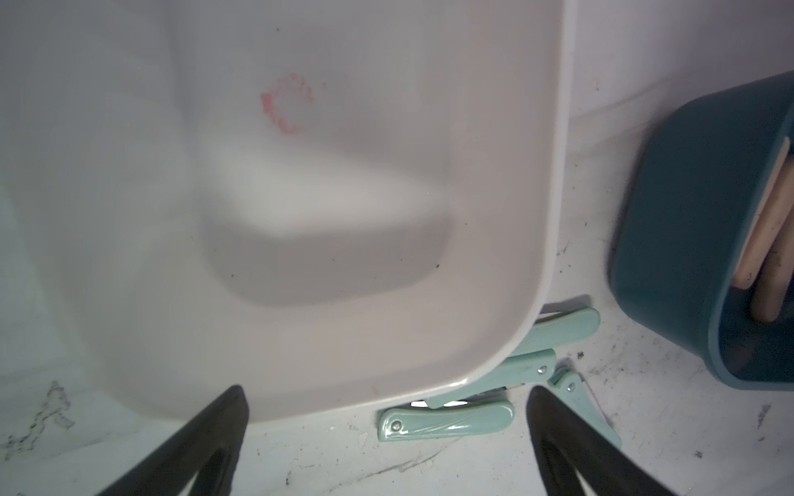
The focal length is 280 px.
Depth to the white tub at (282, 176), please.
A: 72mm
B: 19mm
C: 142mm
D: 37mm
Answer: C
Is the white tub left or right of the robot hand?
A: left
B: right
Answer: A
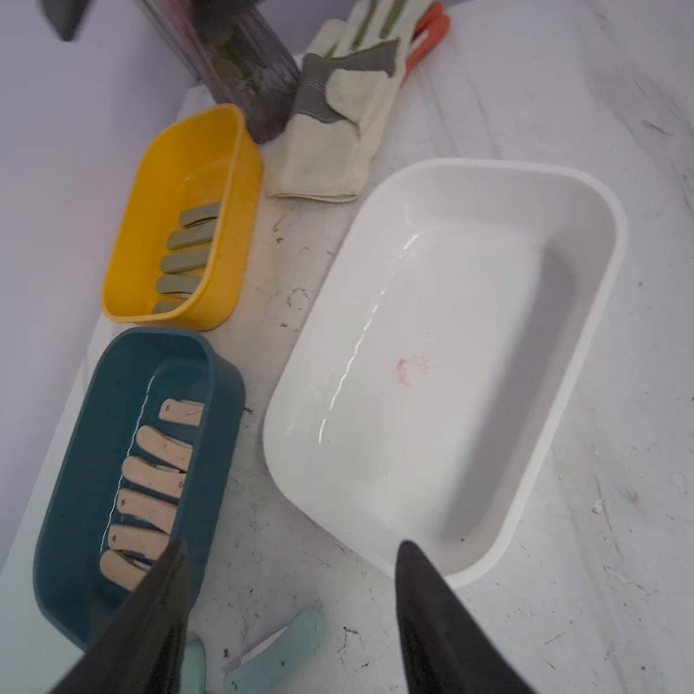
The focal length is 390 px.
Depth to the white tub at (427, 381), please.
A: 297mm
B: 457mm
Answer: A
Is the white tub left or right of the robot hand?
A: left
B: right
Answer: B
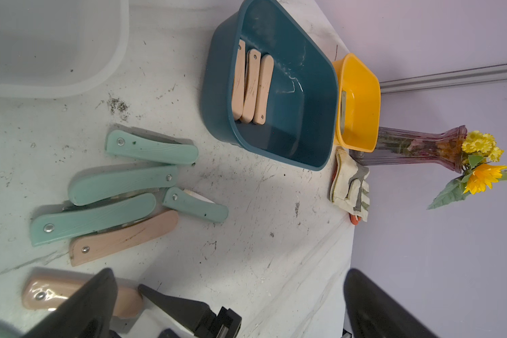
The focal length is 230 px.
Depth to the teal storage box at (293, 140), please.
A: 410mm
B: 877mm
C: 192mm
Answer: A
Is the teal storage box left or right of the robot hand?
A: right
B: left
Answer: A
